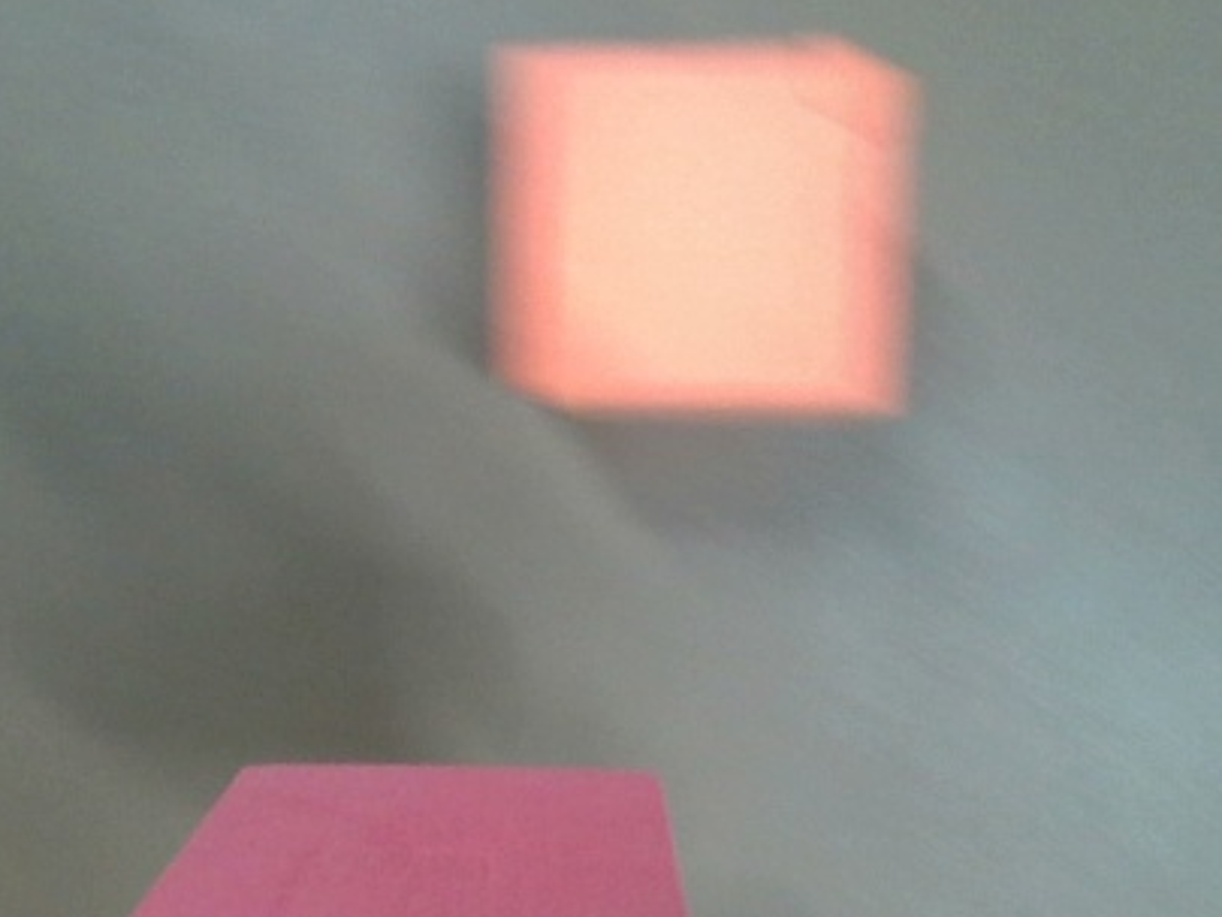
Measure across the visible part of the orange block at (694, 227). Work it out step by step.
Real span: about 9.5 cm
Opposite edges: (490, 227), (915, 227)
Span in pixels = 915 - 490 = 425 px
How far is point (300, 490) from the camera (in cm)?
27.9
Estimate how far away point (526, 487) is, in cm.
27.3
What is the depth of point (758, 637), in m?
0.271
